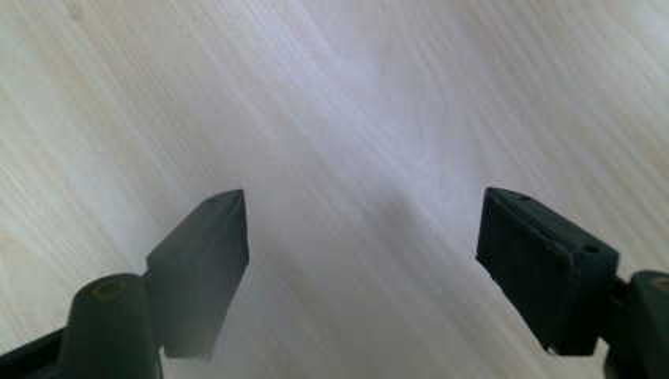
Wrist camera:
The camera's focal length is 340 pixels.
- Which one is more distant from the lens: pixel (22,81) or pixel (590,302)?
[A] pixel (590,302) [B] pixel (22,81)
- [B] pixel (22,81)
- How far away does pixel (313,207) sit from the point where this was shot?
[A] 15cm [B] 8cm
- [A] 15cm
- How far is pixel (620,266) from where the picture was taken?
[A] 11cm [B] 32cm [C] 22cm [D] 15cm
- [D] 15cm
- Give the depth of pixel (496,122) relative to the camera.
[A] 64cm [B] 7cm [C] 31cm [D] 15cm
- [D] 15cm
- Give the 3D distance separating pixel (590,302) and pixel (22,81).
[A] 21cm [B] 37cm
- [A] 21cm
- Give an estimate of the distance between pixel (620,266) and pixel (294,247).
[A] 23cm [B] 9cm [C] 15cm
- [C] 15cm
- What's the depth to pixel (144,60)?
[A] 8cm [B] 5cm [C] 25cm [D] 14cm
- [D] 14cm
- From the camera, how far is pixel (294,247)?
[A] 9cm [B] 6cm [C] 15cm [D] 3cm
- [C] 15cm
